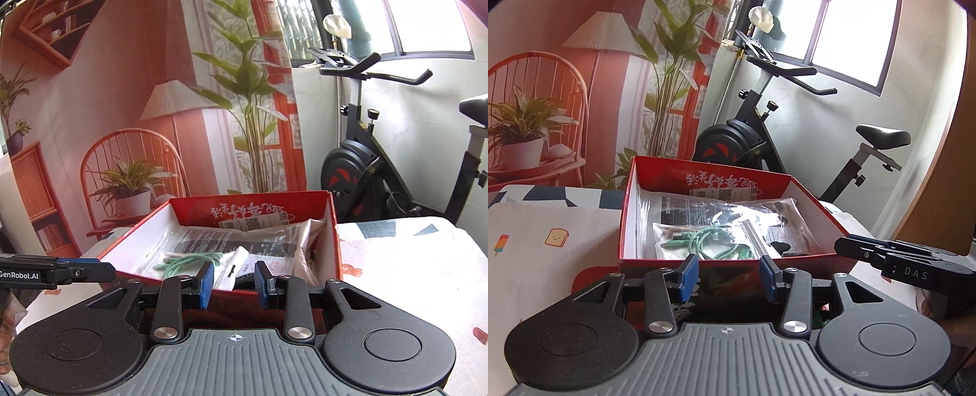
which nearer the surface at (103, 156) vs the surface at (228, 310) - the surface at (228, 310)
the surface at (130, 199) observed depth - 855 mm
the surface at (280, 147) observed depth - 926 mm
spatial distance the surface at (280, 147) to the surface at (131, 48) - 739 mm
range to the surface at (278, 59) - 781 mm
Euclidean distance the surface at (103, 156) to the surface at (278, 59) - 812 mm
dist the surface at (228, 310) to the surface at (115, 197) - 804 mm
